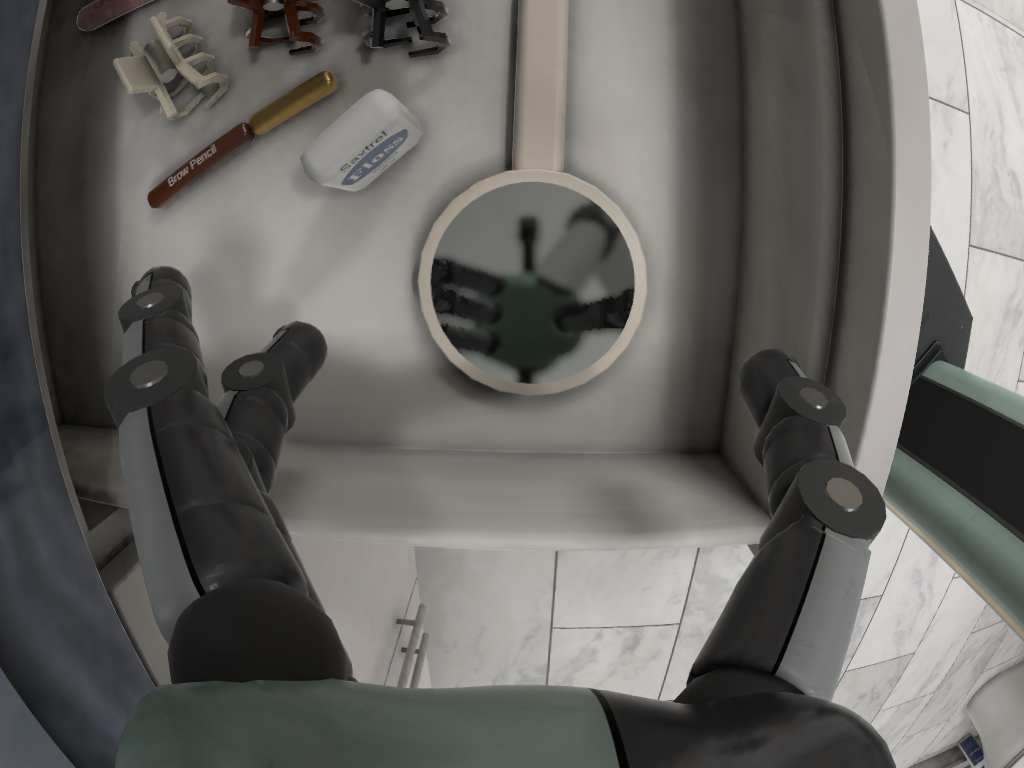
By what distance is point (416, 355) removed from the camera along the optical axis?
23.7 centimetres

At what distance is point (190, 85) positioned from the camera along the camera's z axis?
198 millimetres

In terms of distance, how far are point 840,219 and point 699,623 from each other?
1.156 metres

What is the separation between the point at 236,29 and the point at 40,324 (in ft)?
0.745

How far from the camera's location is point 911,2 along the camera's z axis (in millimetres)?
95

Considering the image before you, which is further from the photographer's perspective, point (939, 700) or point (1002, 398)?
point (939, 700)

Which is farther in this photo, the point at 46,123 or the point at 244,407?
the point at 46,123

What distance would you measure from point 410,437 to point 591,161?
0.157 m

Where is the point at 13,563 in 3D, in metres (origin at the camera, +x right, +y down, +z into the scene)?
(-0.144, 0.052, 0.090)

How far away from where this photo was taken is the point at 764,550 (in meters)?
0.079

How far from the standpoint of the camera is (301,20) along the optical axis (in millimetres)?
186

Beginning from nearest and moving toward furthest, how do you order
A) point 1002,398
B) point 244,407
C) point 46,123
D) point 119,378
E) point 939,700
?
point 119,378 → point 244,407 → point 46,123 → point 1002,398 → point 939,700

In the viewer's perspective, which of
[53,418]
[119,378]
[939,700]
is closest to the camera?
[119,378]

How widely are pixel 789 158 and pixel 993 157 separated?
121.8 cm

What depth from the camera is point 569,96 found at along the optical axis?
200 mm

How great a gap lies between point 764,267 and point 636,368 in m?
0.076

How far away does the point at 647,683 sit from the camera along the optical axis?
1.125 metres

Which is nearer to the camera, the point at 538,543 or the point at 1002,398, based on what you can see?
the point at 538,543

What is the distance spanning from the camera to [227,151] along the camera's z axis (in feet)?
0.659

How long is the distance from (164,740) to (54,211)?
35.1cm

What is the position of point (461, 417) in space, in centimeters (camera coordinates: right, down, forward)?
(-2.4, 1.6, 24.5)

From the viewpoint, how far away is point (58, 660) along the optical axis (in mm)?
99

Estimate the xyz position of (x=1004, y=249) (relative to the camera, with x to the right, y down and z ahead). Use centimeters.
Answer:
(115.9, -31.7, 77.0)
